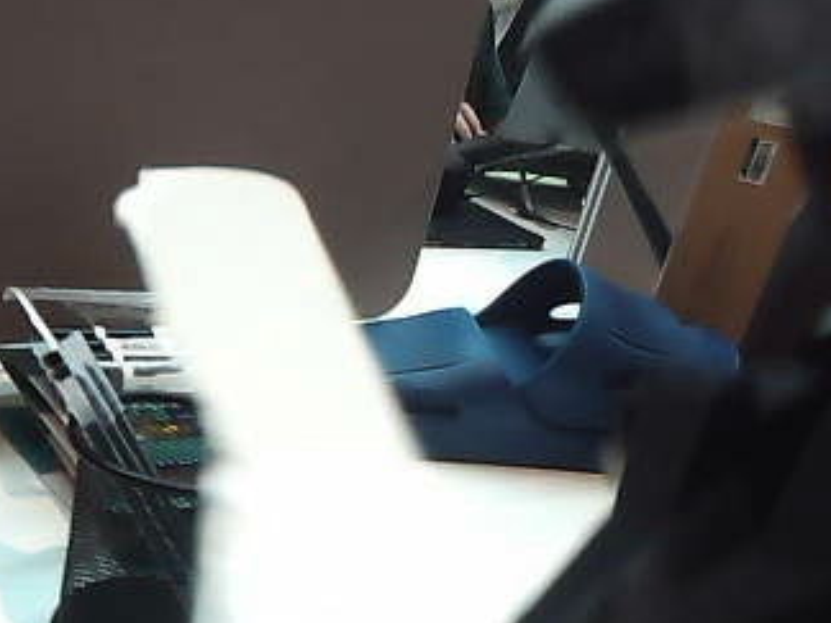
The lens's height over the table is 307 millimetres.
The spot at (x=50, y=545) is 0 millimetres above the table.
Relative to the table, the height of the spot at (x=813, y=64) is 298 millimetres.
